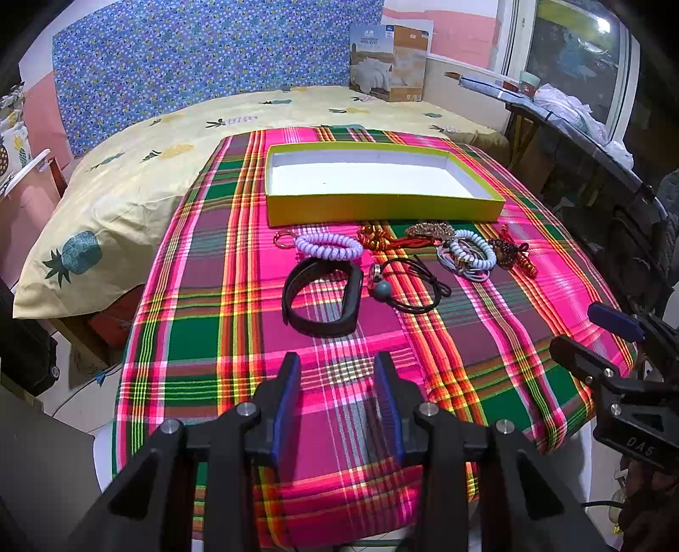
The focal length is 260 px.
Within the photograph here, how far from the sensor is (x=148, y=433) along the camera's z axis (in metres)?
0.108

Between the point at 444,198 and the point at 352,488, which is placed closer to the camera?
the point at 352,488

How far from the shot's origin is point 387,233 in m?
0.241

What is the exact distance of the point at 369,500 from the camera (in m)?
0.103

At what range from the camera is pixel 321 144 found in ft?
1.035

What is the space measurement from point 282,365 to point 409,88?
5.594 ft

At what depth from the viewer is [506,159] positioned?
39.04 inches

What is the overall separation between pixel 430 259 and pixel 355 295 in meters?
0.096

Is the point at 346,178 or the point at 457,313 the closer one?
the point at 457,313

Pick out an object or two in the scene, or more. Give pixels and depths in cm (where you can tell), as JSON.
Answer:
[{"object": "pineapple sheet", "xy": [127, 190], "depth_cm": 40.8}, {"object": "lilac coil bracelet", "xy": [328, 246]}, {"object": "dark bead bracelet", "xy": [507, 251]}, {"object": "grey bead", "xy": [382, 291], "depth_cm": 18.7}, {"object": "pale blue coil bracelet", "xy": [472, 252]}, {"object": "shallow yellow-green box", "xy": [382, 209], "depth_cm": 24.2}]

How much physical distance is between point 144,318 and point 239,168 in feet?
0.825

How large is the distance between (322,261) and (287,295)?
0.039 m

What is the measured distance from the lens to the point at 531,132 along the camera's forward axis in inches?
27.36

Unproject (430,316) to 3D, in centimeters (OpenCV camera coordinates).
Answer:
(7.0, 1.8, 18.4)

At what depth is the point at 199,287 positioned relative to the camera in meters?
0.184

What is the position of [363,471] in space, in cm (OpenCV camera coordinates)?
(1.5, 9.6, 11.4)

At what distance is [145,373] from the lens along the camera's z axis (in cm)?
13.3

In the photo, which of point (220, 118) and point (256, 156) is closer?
point (256, 156)
